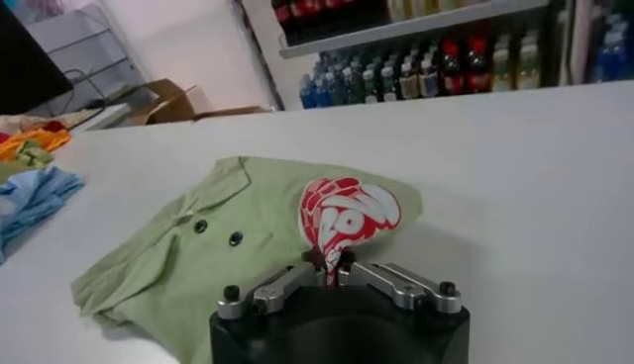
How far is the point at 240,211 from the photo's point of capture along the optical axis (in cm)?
36.0

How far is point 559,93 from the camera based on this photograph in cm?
34.0

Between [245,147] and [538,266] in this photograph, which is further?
[245,147]

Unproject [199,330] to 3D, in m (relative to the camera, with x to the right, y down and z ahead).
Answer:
(-0.095, 0.113, 0.255)

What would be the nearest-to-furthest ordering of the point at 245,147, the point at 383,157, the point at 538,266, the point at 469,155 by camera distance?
1. the point at 538,266
2. the point at 469,155
3. the point at 383,157
4. the point at 245,147

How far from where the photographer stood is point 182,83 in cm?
257.7

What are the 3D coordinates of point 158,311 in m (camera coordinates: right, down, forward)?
(-0.139, 0.107, 0.279)

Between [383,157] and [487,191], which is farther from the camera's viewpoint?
[383,157]

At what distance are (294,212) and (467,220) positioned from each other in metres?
0.152

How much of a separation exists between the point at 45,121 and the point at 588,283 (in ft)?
4.635

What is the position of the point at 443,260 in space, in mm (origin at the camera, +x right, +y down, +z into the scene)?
(88, 53, 234)

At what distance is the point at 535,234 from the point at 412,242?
83 millimetres

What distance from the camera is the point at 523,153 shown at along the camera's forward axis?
0.290 metres

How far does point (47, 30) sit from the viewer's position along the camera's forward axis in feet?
7.751

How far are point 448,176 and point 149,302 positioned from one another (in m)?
0.289

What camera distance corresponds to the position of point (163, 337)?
25.8 centimetres

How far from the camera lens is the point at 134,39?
249.3 cm

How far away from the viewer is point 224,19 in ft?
6.614

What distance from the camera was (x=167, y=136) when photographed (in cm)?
66.5

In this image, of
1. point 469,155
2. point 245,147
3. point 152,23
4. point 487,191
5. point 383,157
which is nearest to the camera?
point 487,191

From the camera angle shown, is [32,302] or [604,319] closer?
[604,319]

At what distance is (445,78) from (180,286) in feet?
3.425

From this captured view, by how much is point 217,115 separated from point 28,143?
176.9cm
